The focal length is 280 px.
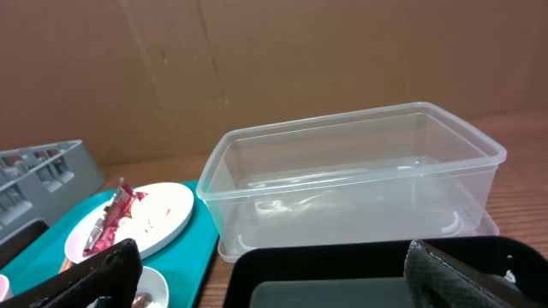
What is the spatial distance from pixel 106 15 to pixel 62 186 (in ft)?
1.12

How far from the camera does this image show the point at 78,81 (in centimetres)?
60.9

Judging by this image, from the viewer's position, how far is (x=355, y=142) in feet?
1.45

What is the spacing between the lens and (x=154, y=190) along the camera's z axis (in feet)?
1.63

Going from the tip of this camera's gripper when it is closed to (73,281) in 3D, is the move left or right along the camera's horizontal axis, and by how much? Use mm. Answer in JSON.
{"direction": "left", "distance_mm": 47}

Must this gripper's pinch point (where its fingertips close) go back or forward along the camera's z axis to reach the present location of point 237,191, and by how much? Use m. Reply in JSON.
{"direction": "forward", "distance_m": 0.189}

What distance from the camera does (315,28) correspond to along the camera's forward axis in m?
0.52

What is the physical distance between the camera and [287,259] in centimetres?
28.9

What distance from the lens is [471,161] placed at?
0.848 feet

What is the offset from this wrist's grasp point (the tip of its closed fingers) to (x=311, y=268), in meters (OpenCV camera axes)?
(0.041, 0.085, 0.193)

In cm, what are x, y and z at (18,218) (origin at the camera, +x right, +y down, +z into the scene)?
(-39.3, 10.2, 42.8)

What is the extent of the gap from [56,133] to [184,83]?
366 millimetres

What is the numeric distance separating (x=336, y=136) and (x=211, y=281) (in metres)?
0.27

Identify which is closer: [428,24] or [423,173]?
[423,173]

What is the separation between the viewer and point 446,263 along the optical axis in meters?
0.07

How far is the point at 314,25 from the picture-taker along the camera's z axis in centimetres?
52.1

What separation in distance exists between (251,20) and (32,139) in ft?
2.04

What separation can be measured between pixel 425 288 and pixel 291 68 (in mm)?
522

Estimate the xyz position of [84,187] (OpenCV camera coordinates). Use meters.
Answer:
(-0.374, 0.070, 0.550)

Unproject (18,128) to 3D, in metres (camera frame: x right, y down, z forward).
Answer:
(-0.624, -0.059, 0.678)

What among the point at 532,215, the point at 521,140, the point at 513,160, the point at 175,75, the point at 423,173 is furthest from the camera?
the point at 175,75

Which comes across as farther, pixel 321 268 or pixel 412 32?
pixel 412 32

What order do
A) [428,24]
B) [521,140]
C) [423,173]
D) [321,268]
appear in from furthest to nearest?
[428,24]
[521,140]
[321,268]
[423,173]

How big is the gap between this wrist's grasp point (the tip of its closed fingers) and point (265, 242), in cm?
23.9

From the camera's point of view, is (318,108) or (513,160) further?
(318,108)

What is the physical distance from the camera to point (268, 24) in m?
0.53

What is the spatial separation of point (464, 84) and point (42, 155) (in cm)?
90.6
